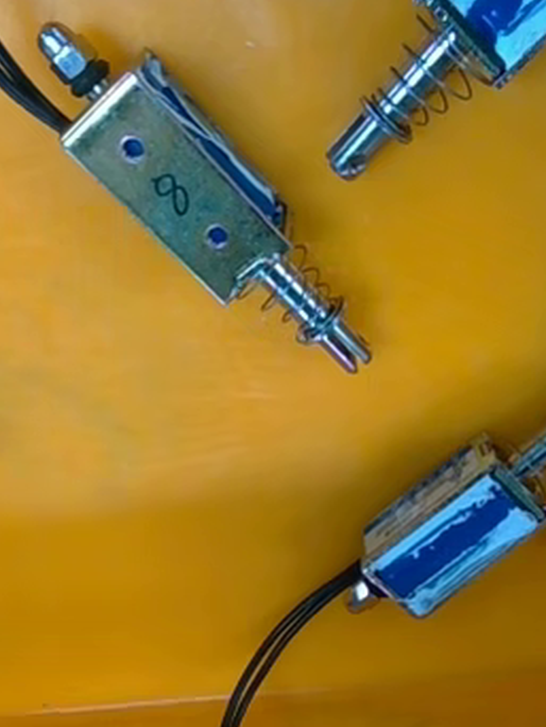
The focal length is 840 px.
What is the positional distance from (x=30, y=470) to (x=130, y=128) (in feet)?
0.231

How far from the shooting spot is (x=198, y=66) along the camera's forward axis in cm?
12.1

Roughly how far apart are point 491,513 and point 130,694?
0.092 meters

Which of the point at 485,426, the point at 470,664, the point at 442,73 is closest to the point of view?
the point at 442,73

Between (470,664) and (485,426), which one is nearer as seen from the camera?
(485,426)

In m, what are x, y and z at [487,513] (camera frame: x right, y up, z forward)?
(0.035, -0.025, 0.134)

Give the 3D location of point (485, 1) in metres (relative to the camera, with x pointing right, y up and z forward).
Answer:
(0.025, 0.043, 0.102)

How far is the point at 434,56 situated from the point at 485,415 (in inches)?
2.33

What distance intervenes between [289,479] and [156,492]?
0.025 metres

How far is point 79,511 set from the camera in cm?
15.6

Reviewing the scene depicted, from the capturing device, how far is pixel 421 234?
0.419 ft

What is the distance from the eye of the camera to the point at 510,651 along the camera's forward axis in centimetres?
16.2

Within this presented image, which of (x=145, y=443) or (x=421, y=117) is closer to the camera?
(x=421, y=117)

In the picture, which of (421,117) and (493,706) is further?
(493,706)

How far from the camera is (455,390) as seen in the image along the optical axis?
139 millimetres

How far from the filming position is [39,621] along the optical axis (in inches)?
6.68

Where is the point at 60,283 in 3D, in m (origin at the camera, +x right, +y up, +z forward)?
(-0.033, 0.012, 0.137)

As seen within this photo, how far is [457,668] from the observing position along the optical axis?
165mm

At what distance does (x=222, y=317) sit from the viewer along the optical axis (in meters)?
0.137

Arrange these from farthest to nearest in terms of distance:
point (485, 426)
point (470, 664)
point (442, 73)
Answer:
point (470, 664) > point (485, 426) > point (442, 73)

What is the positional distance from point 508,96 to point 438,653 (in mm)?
107

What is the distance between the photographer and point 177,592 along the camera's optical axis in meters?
0.163
